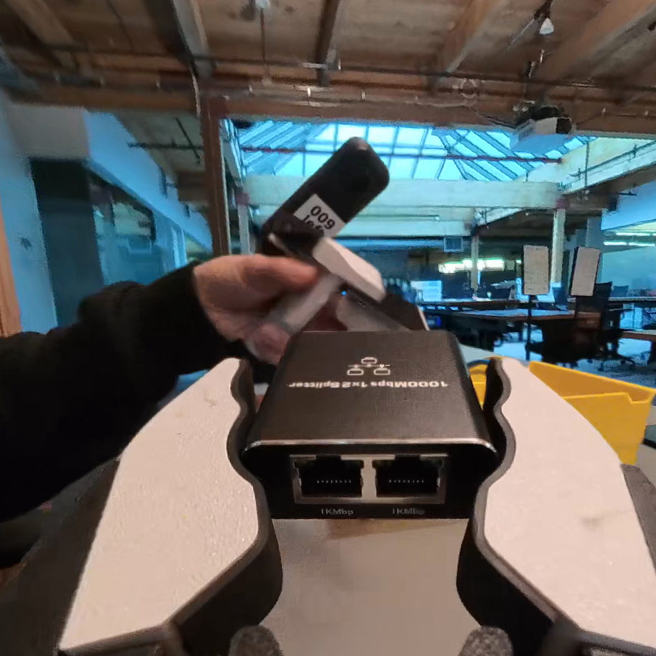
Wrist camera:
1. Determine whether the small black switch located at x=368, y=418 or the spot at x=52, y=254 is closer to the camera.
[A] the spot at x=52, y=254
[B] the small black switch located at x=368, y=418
[B] the small black switch located at x=368, y=418
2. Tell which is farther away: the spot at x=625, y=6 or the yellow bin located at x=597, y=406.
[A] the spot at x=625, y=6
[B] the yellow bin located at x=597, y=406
[A] the spot at x=625, y=6
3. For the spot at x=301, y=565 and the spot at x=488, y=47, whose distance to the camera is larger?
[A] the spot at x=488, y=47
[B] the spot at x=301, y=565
[A] the spot at x=488, y=47
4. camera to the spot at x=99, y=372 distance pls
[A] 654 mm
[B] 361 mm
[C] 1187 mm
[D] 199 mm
[B] 361 mm
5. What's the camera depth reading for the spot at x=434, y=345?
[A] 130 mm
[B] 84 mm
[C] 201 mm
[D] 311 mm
[A] 130 mm
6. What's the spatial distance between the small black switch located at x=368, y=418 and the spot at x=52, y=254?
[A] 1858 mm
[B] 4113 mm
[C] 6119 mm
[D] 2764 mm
[C] 6119 mm
